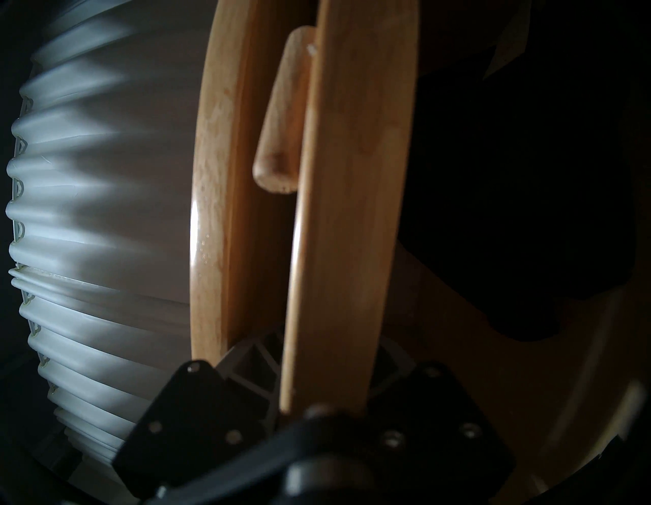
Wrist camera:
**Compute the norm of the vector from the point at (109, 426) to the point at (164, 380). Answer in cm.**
About 68.6 cm

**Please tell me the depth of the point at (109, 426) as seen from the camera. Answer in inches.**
About 43.2 in

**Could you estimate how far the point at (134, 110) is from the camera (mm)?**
About 815 mm

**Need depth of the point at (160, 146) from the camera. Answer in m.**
About 0.840 m

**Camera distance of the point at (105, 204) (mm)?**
About 902 mm

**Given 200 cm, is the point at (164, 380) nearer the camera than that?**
Yep

